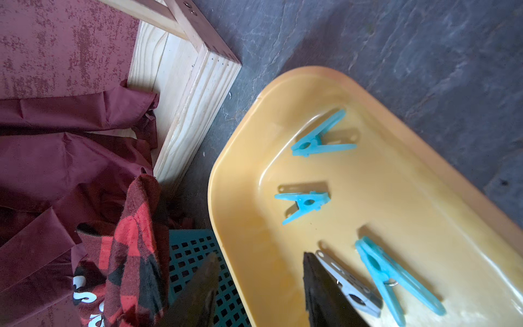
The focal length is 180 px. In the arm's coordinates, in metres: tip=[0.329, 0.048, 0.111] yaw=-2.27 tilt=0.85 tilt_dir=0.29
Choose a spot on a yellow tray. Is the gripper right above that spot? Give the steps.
Yellow tray: pixel (404, 200)
Going straight down, the gripper lands at: (333, 218)
Offset right in the picture ≈ 0.049 m
Offset up in the picture ≈ 0.023 m
Picture right, in the arm's axes = (cos(yaw), sin(yaw)) = (cos(-2.27), sin(-2.27)) = (-0.644, -0.765)
Picture up, in the arm's axes = (-sin(yaw), cos(yaw)) = (0.765, -0.644)
Move = offset right · picture right + offset up · picture up = 0.049 · (-0.644, -0.765) + 0.023 · (0.765, -0.644) = (-0.014, -0.052) m
New position = tip + move = (0.329, 0.048) + (-0.014, -0.052) = (0.315, -0.004) m
Length of the move = √((-0.014)² + (-0.052)²) = 0.054 m
Lined up (within 0.02 m)? 0.054 ≥ 0.02, so no
